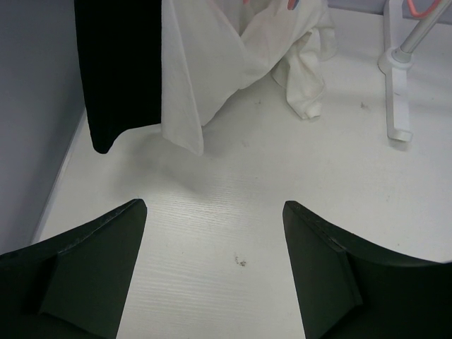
Q: Is the white garment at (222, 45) inside 10 centimetres of the manipulator's finger tips? (Y/N)
A: N
